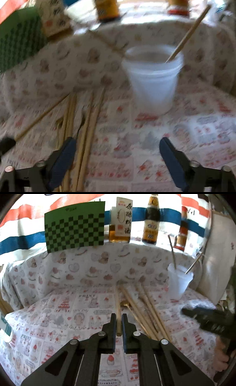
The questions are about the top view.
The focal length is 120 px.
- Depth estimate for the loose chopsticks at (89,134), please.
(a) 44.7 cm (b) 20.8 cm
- b
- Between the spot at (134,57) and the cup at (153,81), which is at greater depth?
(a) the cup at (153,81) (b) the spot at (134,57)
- b
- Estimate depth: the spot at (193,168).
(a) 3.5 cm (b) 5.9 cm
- b
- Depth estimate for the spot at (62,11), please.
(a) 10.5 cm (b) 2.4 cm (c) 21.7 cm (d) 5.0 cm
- c
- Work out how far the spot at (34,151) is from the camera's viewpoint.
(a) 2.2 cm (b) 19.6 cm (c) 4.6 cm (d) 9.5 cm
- b
